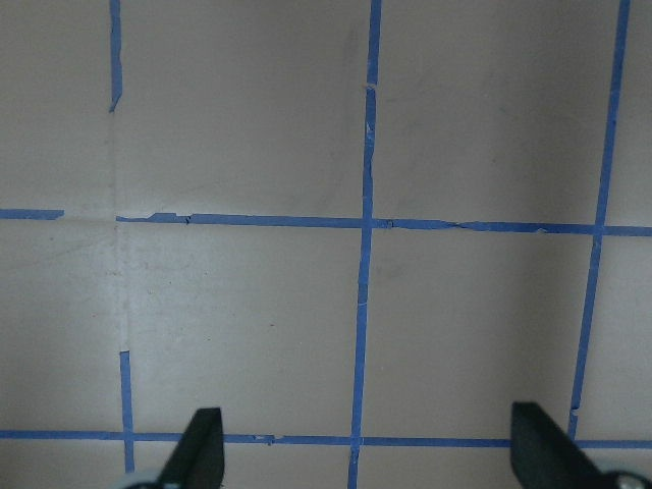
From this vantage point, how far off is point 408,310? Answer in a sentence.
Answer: Its depth is about 0.492 meters.
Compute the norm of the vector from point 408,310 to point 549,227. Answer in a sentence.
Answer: I'd say 0.166 meters.
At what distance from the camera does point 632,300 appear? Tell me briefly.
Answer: 0.496 meters.
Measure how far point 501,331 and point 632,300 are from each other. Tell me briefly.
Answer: Approximately 0.141 meters.
